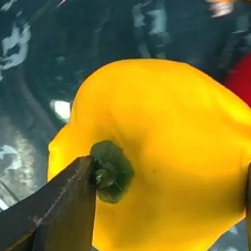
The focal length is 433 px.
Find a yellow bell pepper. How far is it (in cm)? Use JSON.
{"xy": [166, 154], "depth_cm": 13.8}
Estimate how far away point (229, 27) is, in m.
0.287
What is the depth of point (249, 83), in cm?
24.0
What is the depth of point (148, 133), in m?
0.139
